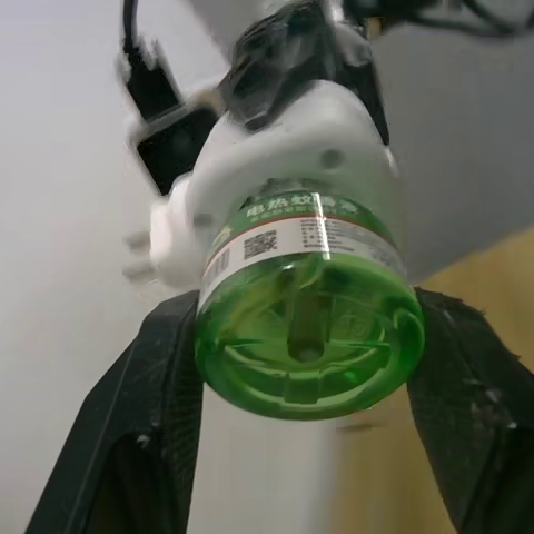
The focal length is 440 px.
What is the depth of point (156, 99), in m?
0.19
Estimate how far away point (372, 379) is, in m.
0.08
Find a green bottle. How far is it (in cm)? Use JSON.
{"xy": [310, 322], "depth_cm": 7.6}
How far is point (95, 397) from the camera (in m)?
0.07
